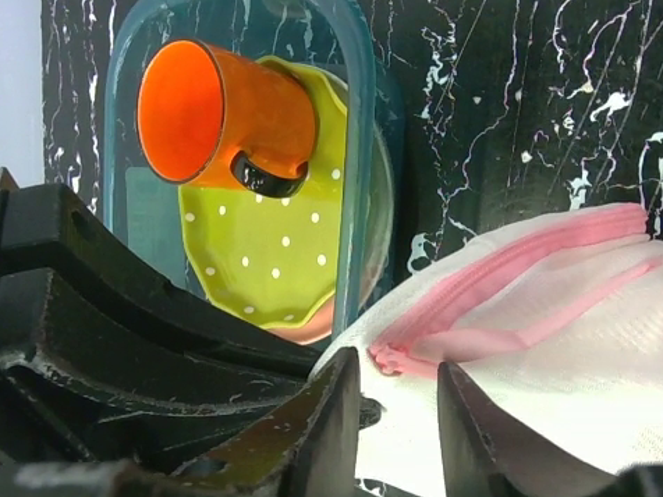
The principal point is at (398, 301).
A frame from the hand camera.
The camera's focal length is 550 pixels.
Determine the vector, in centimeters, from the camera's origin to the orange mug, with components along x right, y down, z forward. [-9.8, -10.3, 31.1]
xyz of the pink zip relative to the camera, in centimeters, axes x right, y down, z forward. [0.7, 1.1, 16.0]
